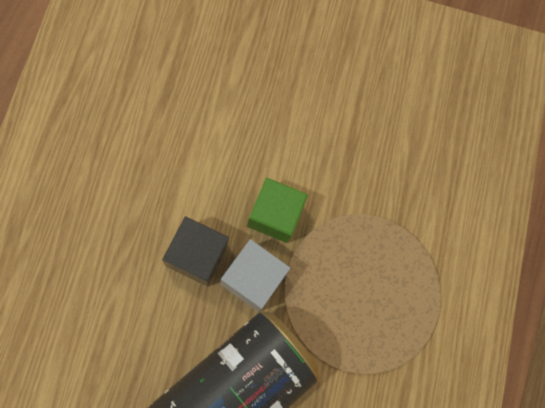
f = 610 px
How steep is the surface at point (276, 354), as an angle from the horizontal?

~6°

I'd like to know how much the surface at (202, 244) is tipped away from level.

~0°

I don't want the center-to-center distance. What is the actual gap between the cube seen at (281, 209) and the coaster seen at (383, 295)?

~0.7 cm

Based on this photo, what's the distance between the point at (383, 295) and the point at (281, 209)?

~9.0 cm

